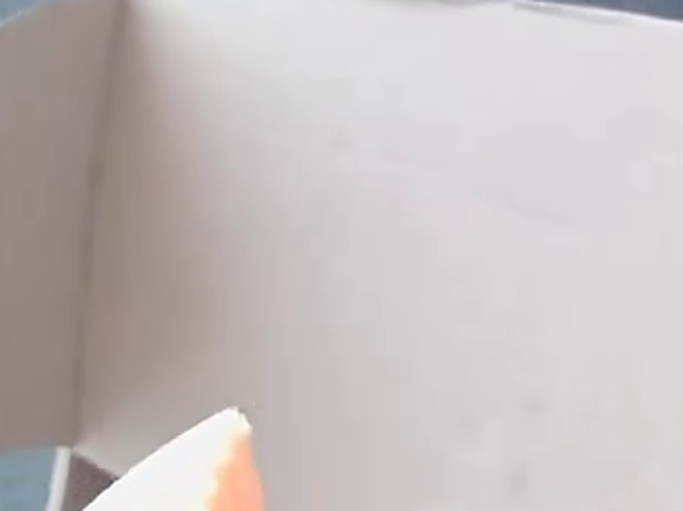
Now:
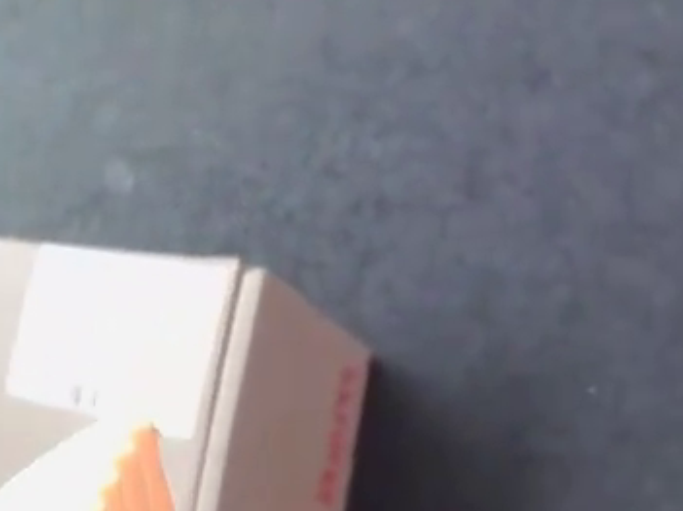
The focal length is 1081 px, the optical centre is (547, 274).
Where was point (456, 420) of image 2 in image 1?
out of view
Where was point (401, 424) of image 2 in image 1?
out of view
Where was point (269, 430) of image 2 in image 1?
out of view
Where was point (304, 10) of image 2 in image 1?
out of view
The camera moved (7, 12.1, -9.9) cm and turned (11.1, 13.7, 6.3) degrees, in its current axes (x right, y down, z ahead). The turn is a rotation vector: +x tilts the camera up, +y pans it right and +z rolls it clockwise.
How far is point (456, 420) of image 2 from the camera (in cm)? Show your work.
Same point in image 1: out of view, so can't triangulate
Depth ≈ 33.7 cm
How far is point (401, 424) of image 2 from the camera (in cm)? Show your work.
Same point in image 1: out of view, so can't triangulate
Depth ≈ 34.0 cm
